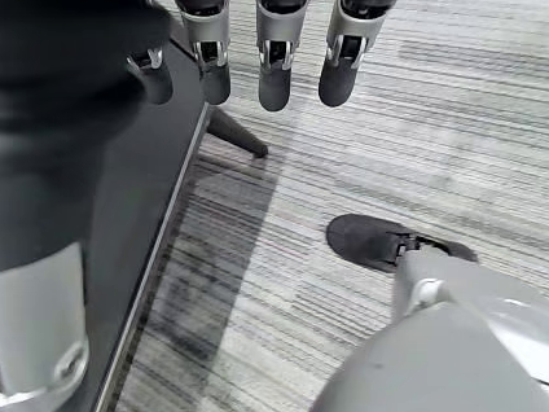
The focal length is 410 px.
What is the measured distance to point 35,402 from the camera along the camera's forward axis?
0.073 m

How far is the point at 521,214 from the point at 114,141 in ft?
1.554

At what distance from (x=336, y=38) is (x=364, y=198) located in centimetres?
45.6

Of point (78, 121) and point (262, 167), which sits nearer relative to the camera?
point (78, 121)

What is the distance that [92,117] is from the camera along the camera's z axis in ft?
0.205

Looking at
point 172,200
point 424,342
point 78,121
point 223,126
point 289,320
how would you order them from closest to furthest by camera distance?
point 78,121
point 424,342
point 172,200
point 223,126
point 289,320

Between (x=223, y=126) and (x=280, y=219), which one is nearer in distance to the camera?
(x=223, y=126)

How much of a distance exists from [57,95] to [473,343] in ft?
0.581

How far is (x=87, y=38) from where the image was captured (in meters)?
0.056

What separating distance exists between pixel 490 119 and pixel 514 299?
34.6 centimetres

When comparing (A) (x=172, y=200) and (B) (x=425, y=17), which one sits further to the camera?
(B) (x=425, y=17)

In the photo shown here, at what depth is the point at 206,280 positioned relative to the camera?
648 millimetres

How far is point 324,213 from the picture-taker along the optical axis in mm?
597

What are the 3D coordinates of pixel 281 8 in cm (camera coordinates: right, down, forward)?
(0.2, -5.4, 11.1)

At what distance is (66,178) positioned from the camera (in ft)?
0.210

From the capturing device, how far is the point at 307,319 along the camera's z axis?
0.586m

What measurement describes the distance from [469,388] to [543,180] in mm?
468

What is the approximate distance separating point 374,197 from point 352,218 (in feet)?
0.137

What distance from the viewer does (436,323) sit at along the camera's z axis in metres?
0.191

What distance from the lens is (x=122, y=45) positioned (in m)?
0.062

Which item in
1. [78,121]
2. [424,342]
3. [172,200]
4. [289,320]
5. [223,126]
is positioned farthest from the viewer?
[289,320]

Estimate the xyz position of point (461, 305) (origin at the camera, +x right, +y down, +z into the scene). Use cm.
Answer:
(10.0, 5.4, 23.5)

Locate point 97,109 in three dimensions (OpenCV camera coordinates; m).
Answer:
(-0.028, -0.015, 0.063)
